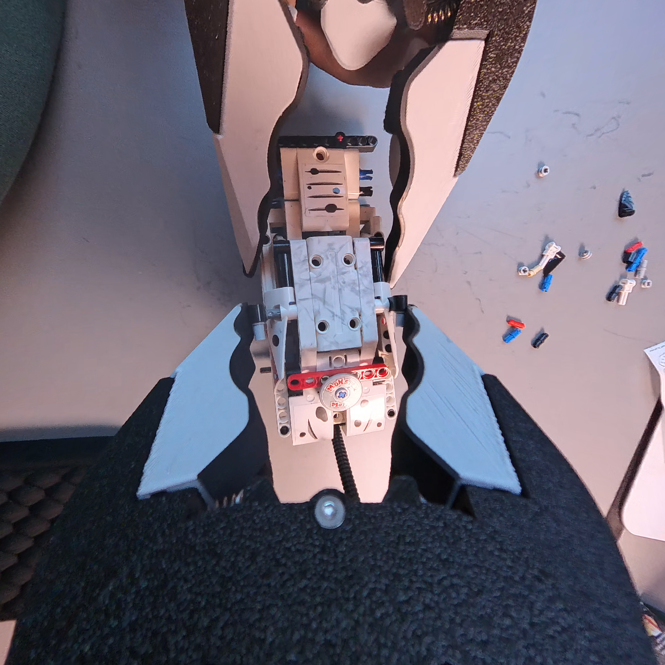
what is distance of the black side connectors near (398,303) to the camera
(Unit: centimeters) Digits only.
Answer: 14.0
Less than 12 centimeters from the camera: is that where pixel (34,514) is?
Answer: no
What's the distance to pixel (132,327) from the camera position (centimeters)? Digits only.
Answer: 20.4
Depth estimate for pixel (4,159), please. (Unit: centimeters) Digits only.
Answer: 15.9
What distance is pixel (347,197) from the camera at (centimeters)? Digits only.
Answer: 14.1
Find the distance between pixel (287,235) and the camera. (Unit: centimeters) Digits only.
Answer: 14.9
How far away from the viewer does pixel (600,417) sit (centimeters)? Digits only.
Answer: 27.6
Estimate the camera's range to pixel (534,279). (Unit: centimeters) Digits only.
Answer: 24.8
